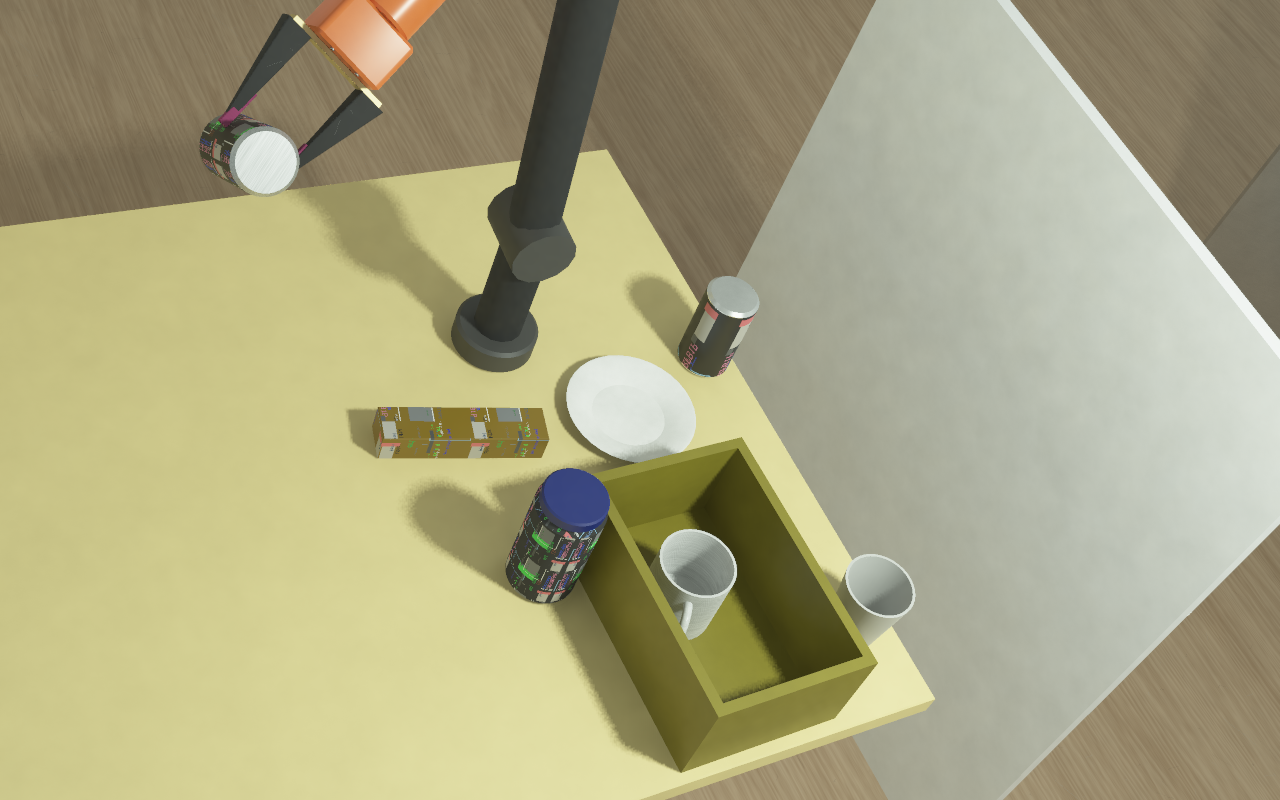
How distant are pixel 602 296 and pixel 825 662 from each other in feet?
1.88

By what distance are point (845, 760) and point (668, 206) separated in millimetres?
1176

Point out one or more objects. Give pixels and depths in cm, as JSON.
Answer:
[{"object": "box", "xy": [459, 432], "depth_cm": 195.3}, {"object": "can", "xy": [250, 155], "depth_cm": 162.6}]

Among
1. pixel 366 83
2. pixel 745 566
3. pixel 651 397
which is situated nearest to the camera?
pixel 366 83

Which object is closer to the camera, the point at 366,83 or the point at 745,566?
the point at 366,83

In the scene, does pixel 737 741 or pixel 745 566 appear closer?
pixel 737 741

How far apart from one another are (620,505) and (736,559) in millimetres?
161

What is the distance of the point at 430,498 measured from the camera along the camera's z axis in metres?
1.93

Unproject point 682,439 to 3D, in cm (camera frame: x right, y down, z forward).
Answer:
(5.0, 4.6, 207.4)

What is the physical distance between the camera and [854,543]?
8.756ft

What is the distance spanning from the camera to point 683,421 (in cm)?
209.5

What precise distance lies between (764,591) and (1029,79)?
72.9 cm

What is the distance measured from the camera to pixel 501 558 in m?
1.91

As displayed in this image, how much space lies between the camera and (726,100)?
3658 mm

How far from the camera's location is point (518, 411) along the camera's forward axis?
2.00 metres

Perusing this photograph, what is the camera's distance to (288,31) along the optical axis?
1.66 metres

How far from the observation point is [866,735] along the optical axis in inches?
107.64

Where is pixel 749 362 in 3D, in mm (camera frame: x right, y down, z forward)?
(176, -60, 2827)
